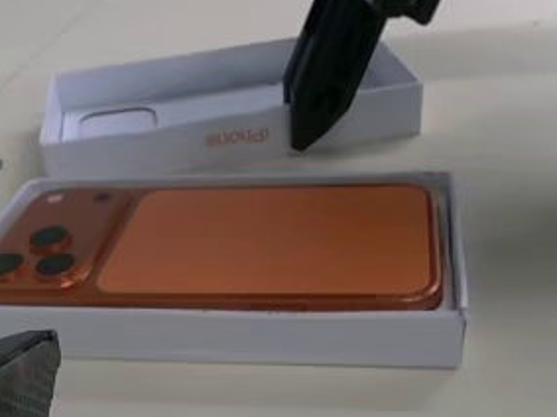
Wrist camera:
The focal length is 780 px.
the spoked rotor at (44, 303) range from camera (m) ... not found
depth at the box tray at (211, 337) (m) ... 0.251
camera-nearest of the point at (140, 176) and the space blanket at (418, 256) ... can't see any space blanket
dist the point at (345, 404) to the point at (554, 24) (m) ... 0.386
